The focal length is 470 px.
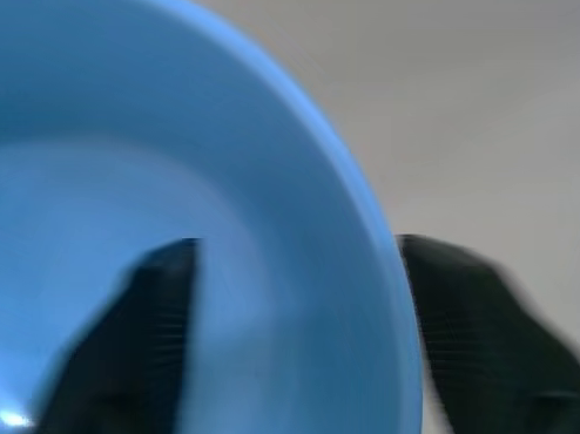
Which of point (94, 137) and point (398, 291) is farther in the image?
point (94, 137)

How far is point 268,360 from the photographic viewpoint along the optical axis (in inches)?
4.32

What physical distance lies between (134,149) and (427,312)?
74 mm

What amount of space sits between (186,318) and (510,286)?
54 mm

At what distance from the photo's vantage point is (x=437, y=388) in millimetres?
77

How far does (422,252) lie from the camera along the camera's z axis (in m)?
0.081

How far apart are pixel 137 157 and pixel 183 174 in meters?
0.012

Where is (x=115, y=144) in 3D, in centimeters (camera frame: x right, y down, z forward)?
(-4.2, -1.7, 10.7)

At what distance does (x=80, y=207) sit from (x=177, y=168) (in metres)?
0.027

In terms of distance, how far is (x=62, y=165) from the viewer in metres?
0.110

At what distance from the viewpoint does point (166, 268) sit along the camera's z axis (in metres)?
0.078

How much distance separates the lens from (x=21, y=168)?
0.360 feet

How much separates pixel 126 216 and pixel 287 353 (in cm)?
5.1

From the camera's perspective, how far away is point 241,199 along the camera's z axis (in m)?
0.106

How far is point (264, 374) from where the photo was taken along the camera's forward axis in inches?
4.34

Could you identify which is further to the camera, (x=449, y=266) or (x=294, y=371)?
(x=294, y=371)

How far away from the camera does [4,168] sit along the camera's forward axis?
10.9 cm

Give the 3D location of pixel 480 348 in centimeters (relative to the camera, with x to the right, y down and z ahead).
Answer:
(2.9, 2.0, 7.1)

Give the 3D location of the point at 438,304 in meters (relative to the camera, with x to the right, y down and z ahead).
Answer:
(0.024, 0.014, 0.077)
